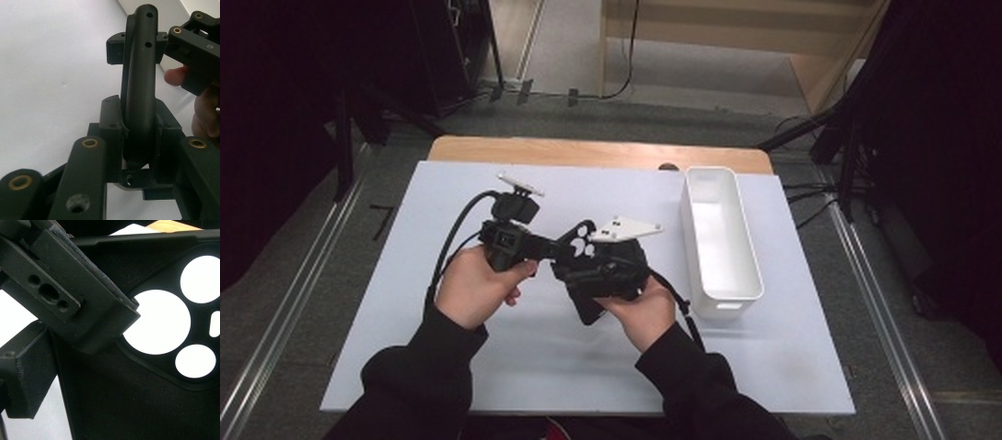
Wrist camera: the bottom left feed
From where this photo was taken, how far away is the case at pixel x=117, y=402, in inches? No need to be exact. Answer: 3 in
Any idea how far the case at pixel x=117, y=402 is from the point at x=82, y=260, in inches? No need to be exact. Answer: 2 in
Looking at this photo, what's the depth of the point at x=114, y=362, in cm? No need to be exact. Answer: 8 cm
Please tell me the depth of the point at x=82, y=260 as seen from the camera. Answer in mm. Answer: 63 mm
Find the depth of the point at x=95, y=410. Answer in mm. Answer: 86 mm
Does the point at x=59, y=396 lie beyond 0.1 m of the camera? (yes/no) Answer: Yes
